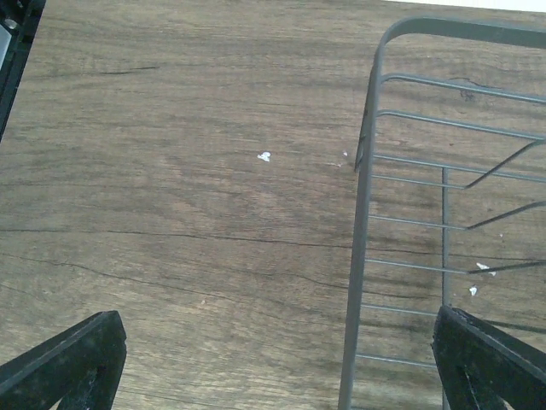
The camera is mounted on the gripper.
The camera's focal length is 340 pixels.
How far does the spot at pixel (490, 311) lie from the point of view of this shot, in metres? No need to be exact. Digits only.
0.23
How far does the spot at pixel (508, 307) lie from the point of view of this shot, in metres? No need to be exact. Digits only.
0.23
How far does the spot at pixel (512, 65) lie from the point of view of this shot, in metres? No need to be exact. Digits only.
0.29
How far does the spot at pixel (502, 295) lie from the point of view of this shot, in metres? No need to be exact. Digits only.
0.24
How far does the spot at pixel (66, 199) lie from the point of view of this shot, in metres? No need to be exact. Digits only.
0.25
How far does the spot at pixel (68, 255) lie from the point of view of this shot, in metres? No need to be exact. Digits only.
0.24
